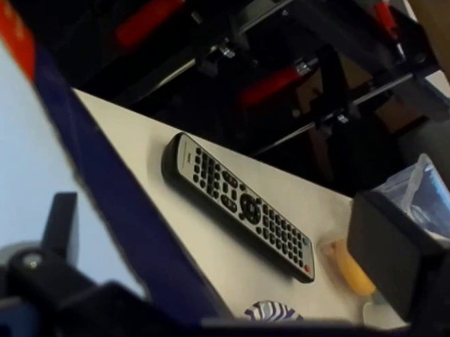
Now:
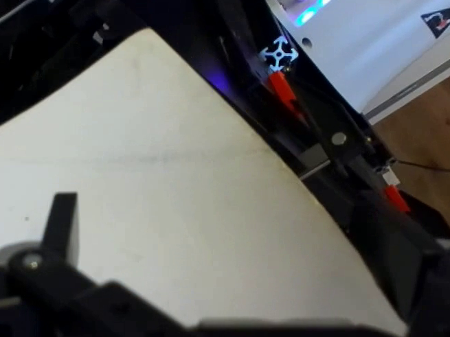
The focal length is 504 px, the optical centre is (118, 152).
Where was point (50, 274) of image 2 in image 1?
on the gripper
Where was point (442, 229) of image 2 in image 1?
[425, 43]
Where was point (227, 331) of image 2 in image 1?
on the gripper
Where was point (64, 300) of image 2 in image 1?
on the gripper
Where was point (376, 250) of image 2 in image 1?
on the gripper
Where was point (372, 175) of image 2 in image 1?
out of view
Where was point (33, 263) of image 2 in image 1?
on the gripper
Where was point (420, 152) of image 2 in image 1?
out of view
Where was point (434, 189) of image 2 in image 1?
out of view
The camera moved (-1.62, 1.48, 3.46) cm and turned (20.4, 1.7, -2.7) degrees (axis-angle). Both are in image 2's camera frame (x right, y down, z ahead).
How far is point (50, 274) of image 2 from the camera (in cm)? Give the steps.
In image 1: it moves with the camera, so can't triangulate
Depth ≈ 10.9 cm
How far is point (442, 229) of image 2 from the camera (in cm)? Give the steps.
In image 1: (425, 43)
Lens distortion: small
Without the rotation = (425, 43) rotated by (-20.4, -1.7, 2.7) degrees = (403, 239)
Parallax in x = 403 - 442 = -39 px
Pixels from centre = 403 - 118 = 285 px
Depth = (focal length · move right - pixels from centre · move ahead) / parallax = (504 · (-1.62) - 285 · 3.46) / (-39) = (-816.48 - 986.1) / (-39) = -1802.58 / (-39) = 46.2 cm
